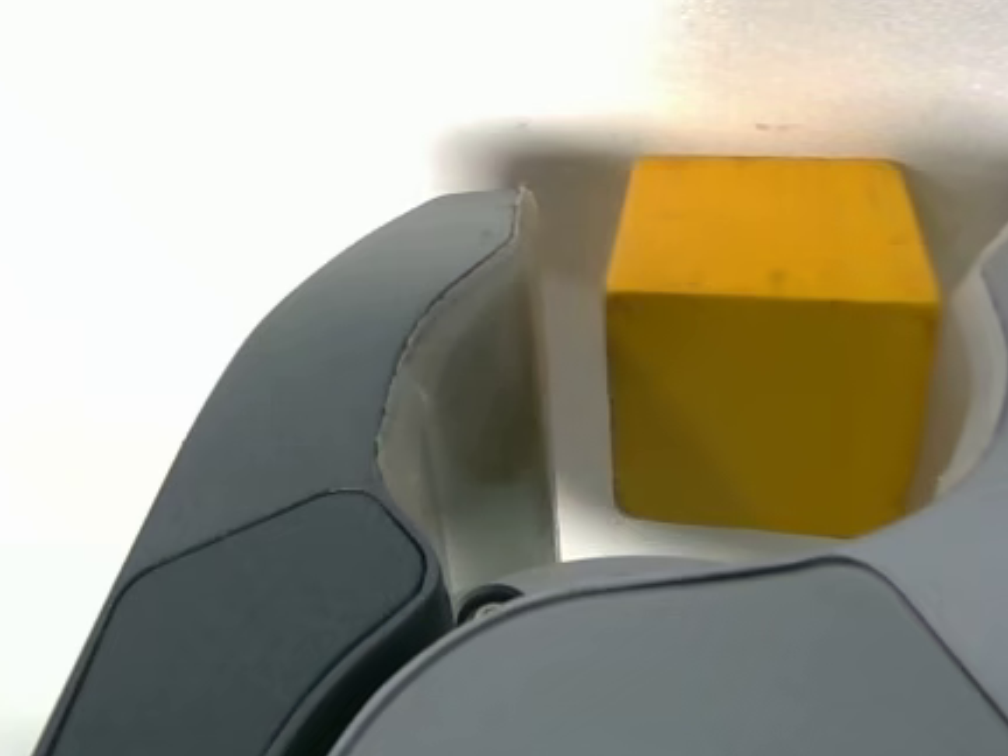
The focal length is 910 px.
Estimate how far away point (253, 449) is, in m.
0.081
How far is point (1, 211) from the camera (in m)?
0.179
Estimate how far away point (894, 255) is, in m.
0.113
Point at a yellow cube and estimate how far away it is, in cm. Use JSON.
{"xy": [771, 334], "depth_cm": 11.0}
